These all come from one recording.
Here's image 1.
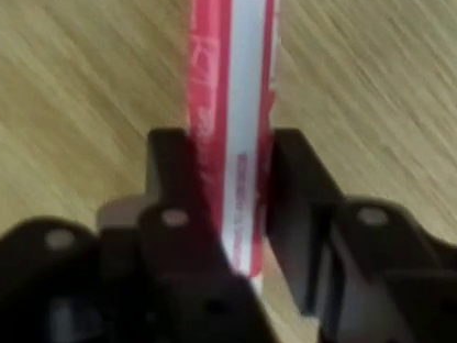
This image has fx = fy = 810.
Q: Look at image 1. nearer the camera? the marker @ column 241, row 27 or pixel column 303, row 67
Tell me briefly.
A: Going with the marker @ column 241, row 27.
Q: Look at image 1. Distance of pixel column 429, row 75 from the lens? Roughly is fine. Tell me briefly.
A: 19 cm from the camera.
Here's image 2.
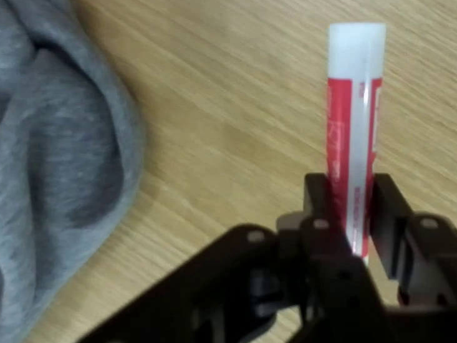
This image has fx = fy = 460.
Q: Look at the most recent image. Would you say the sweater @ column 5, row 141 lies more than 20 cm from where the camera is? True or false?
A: False.
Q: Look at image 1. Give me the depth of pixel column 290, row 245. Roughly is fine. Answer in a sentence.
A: It's about 16 cm away.
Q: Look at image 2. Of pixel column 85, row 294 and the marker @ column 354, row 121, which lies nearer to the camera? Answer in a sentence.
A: The marker @ column 354, row 121 is closer.
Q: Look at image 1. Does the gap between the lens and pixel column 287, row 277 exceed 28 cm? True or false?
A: False.
